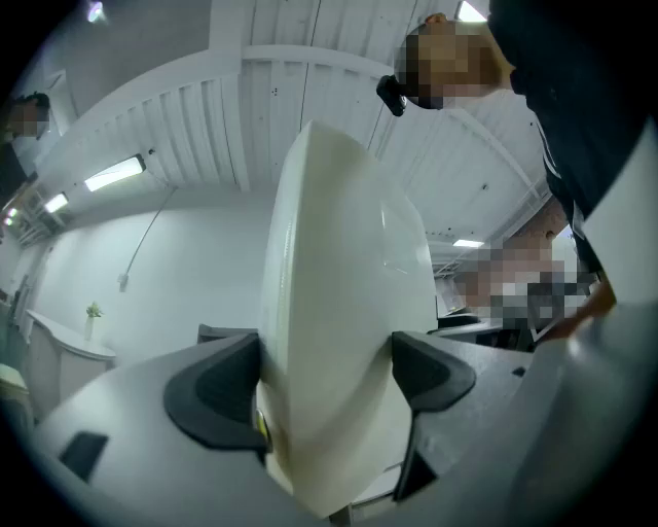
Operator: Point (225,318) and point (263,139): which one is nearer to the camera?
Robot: Point (225,318).
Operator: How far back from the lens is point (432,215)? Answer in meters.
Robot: 2.53 m.
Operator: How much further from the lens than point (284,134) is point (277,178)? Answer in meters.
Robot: 0.41 m.
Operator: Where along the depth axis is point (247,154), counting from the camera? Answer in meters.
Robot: 1.36 m.
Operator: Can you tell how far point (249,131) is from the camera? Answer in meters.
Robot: 1.20 m.
